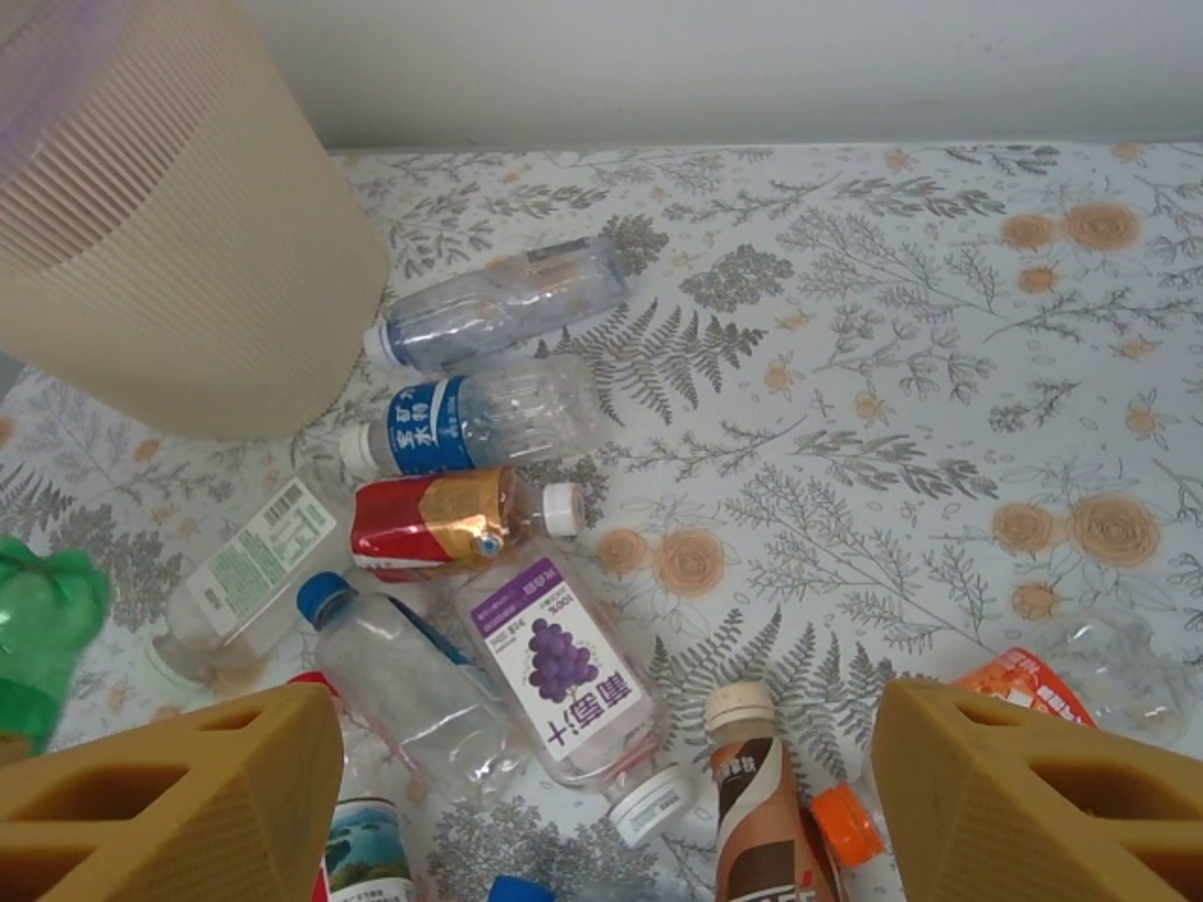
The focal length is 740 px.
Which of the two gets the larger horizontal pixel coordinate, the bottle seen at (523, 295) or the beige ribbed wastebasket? the bottle
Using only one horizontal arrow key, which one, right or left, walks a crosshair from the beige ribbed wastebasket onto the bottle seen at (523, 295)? right
